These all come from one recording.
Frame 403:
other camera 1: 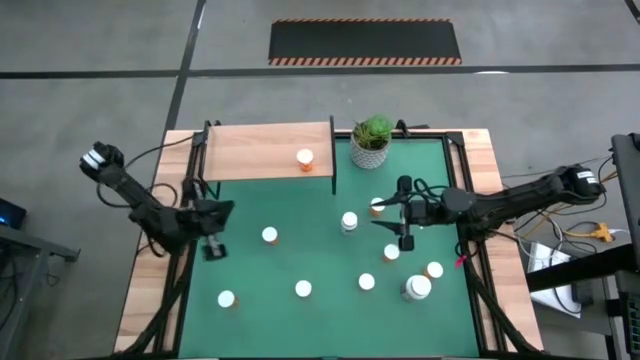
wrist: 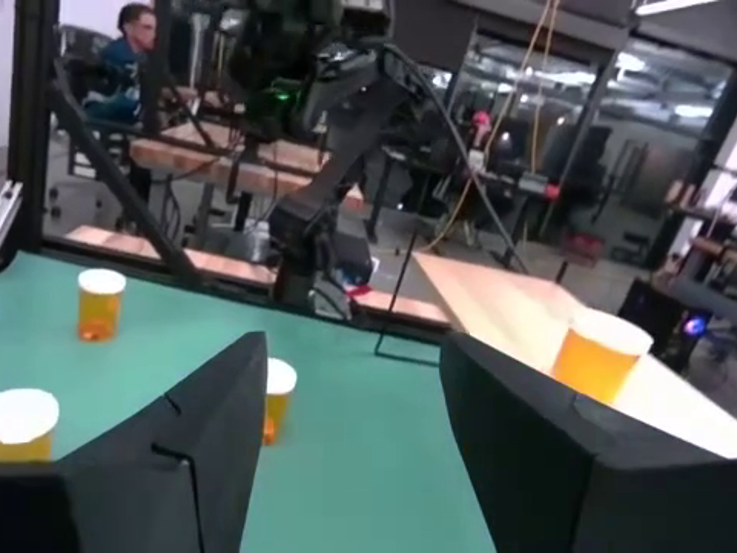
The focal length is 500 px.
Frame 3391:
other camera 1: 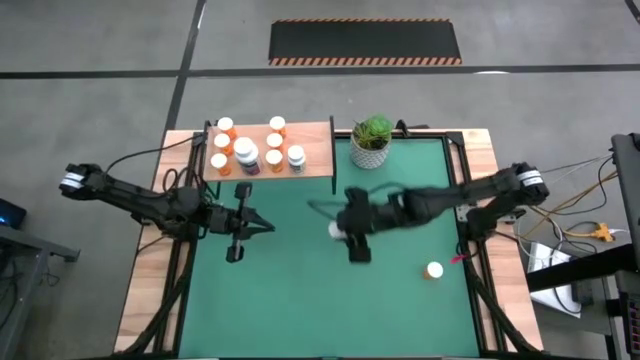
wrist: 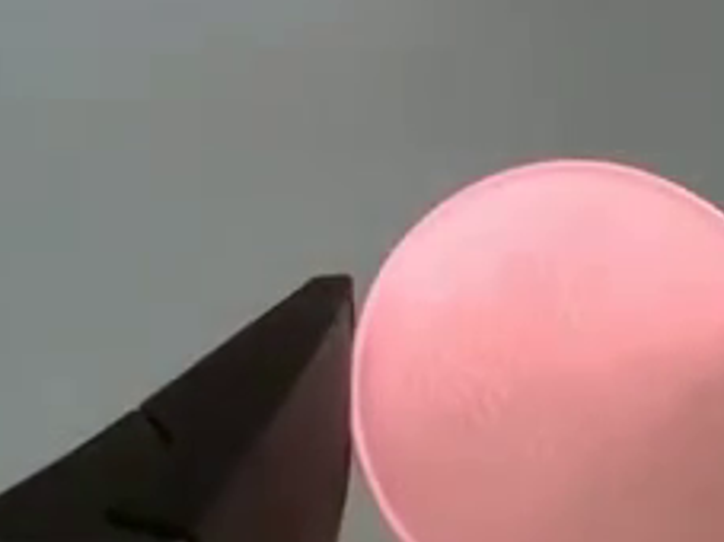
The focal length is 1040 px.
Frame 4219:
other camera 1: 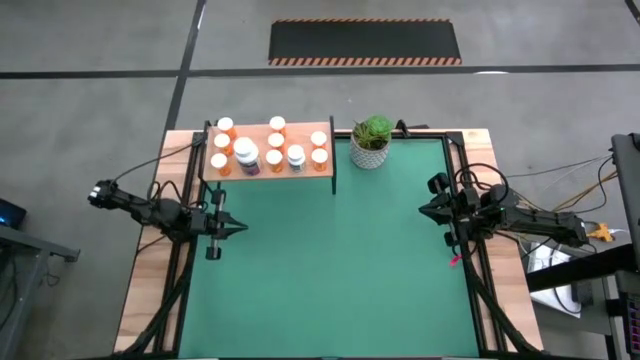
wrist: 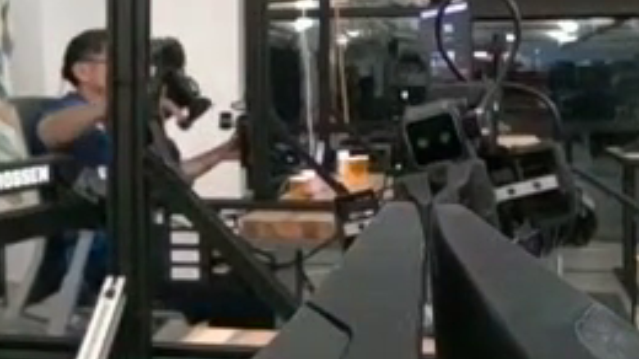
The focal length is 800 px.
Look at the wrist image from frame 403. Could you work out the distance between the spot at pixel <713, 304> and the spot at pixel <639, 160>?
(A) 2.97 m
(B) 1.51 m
B
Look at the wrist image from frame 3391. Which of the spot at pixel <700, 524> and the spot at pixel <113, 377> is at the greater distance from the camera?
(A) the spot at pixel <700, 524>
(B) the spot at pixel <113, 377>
B
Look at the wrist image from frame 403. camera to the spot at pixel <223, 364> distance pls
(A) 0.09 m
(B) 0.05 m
A
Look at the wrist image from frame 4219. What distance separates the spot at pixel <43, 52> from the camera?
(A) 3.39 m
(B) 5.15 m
A
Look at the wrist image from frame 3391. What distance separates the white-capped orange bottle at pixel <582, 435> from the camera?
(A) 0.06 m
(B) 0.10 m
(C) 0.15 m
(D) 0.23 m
B
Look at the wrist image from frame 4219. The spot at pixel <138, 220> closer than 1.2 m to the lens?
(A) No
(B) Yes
B
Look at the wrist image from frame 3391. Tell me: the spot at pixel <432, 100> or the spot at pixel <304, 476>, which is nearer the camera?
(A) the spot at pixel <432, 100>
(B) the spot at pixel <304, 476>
B
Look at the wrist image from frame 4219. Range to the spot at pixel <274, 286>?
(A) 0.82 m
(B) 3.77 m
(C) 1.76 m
A
